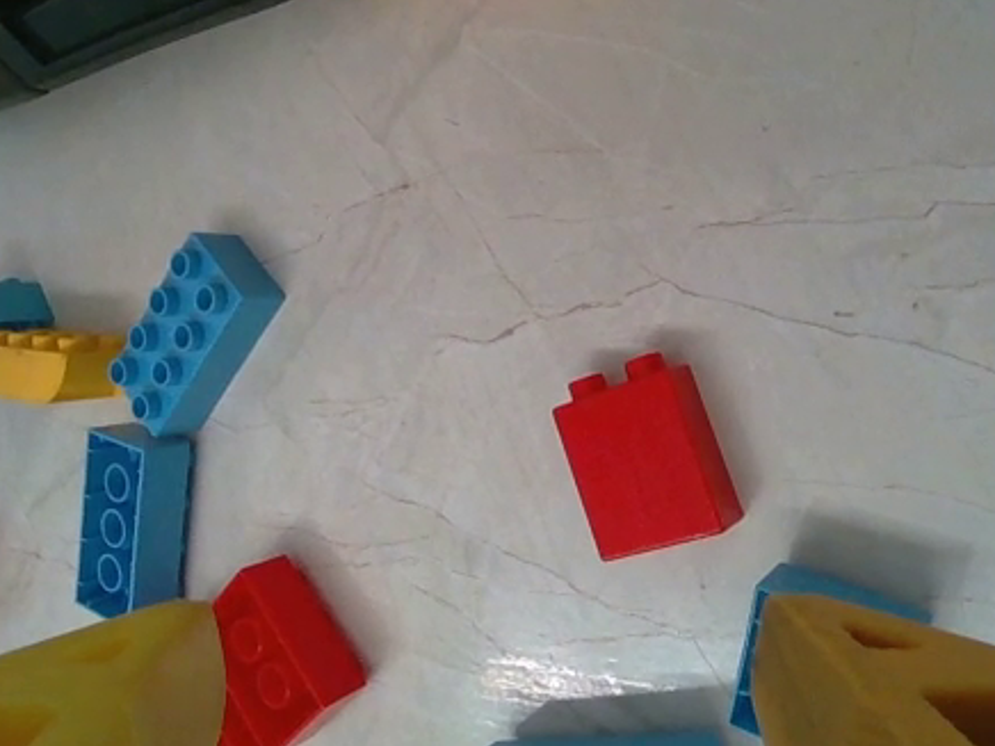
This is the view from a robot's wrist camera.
(1) If you crop this photo a little at a time from the top edge, which of the red brick at pixel (646, 455) or the long blue brick at pixel (201, 329) gets cut off first?
Solution: the long blue brick
(2) From the wrist camera's view, which side of the long blue brick at pixel (201, 329) faces toward the gripper: left or right?
Solution: right
(3) Would it be wrong to deny that the long blue brick at pixel (201, 329) is to the right of the red brick at pixel (646, 455), from the camera's perspective?
Solution: no
